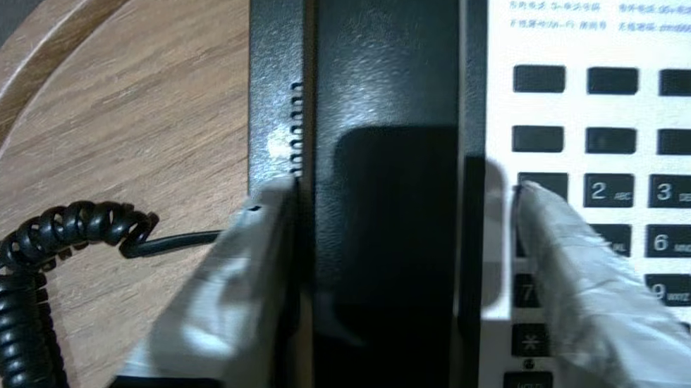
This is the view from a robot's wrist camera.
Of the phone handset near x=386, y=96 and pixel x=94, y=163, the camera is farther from pixel x=94, y=163.
